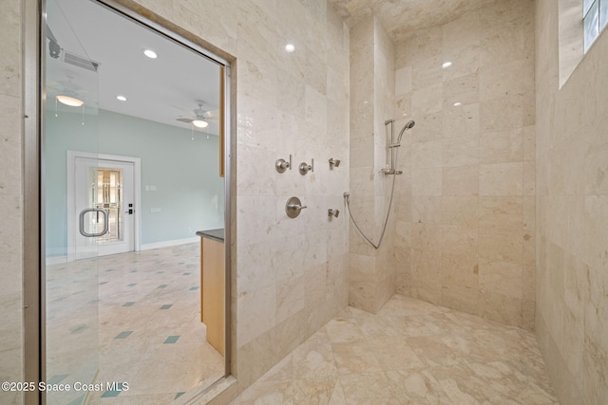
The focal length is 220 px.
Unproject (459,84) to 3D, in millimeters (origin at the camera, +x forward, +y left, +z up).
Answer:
(2070, -1472, 1116)

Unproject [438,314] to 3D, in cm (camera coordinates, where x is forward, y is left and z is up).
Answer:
(206, -127, -106)

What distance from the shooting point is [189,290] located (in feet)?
8.71

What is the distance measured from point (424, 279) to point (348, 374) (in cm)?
138

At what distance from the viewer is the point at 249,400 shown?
1.21m

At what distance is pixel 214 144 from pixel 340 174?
4640 mm

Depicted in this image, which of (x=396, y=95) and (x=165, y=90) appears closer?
(x=396, y=95)

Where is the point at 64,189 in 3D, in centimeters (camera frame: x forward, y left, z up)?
(113, 124, 7)

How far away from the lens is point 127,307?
2209 mm

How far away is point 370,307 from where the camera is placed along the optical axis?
2.06m

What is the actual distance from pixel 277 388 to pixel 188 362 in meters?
0.67

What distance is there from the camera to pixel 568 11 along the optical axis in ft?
4.14

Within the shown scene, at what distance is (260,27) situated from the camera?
1340mm

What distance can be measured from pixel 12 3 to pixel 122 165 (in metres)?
4.60

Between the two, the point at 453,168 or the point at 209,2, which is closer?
the point at 209,2

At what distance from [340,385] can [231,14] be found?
2200mm

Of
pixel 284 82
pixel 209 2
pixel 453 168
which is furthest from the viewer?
pixel 453 168

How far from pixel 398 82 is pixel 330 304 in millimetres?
2400

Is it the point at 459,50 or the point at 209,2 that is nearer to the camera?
the point at 209,2

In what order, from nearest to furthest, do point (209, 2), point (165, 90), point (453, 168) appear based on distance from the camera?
point (209, 2), point (453, 168), point (165, 90)

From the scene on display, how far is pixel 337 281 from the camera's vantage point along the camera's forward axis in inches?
80.2

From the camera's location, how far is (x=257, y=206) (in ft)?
4.38

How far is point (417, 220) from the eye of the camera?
233 centimetres
